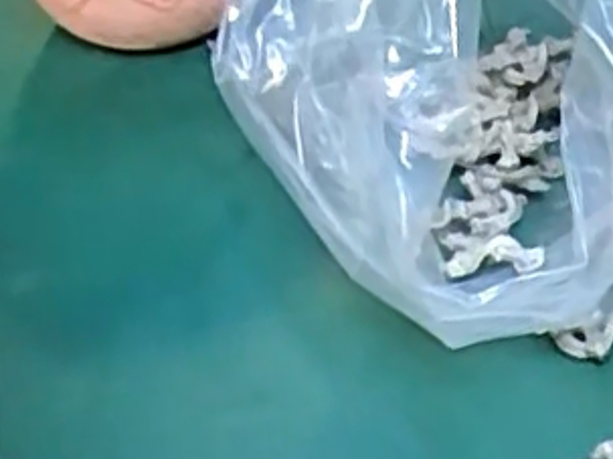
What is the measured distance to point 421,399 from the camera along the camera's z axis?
1.361 ft

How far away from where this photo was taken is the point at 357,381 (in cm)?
42.5

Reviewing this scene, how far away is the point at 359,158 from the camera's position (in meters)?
0.420

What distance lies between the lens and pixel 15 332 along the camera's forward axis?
0.459 meters

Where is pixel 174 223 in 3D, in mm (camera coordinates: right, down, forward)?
(-53, -3, 499)

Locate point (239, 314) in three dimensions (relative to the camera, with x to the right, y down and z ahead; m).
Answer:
(-0.024, 0.032, 0.464)

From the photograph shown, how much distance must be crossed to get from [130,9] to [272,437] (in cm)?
24.4

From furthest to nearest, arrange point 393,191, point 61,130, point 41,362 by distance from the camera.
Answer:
point 61,130 → point 41,362 → point 393,191

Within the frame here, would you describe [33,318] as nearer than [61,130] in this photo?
Yes

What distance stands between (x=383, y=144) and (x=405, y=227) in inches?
1.25

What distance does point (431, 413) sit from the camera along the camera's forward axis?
40.9 centimetres

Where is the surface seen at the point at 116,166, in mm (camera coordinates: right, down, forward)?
(-82, -29, 538)

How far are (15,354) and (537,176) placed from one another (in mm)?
210

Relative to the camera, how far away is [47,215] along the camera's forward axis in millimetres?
516

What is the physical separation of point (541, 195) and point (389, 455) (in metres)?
0.136

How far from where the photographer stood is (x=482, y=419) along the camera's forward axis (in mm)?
402

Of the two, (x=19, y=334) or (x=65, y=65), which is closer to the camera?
(x=19, y=334)

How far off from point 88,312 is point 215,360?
0.055 m

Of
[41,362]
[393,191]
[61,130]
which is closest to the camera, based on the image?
[393,191]

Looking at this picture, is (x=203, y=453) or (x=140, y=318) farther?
(x=140, y=318)

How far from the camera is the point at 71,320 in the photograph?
461 millimetres

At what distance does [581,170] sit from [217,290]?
0.517 feet

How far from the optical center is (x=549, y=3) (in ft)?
1.620
